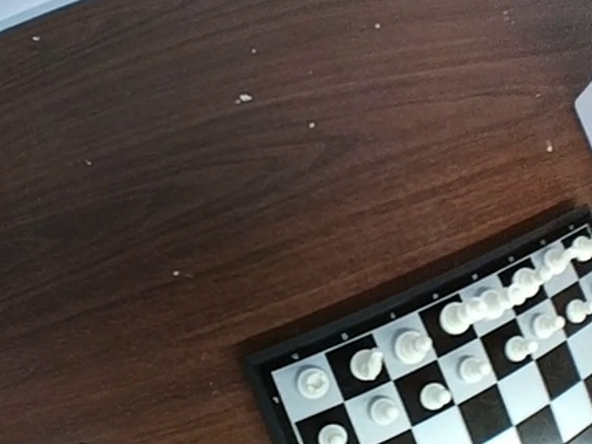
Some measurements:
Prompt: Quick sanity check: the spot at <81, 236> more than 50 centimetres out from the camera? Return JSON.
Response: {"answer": false}

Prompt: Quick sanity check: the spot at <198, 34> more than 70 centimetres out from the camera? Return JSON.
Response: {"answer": false}

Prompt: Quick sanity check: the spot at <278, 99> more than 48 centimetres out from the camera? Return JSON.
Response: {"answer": false}

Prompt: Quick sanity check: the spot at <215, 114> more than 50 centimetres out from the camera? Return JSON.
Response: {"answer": false}

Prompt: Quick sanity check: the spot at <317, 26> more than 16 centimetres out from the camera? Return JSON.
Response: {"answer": true}

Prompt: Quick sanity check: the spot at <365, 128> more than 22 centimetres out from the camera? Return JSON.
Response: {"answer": true}

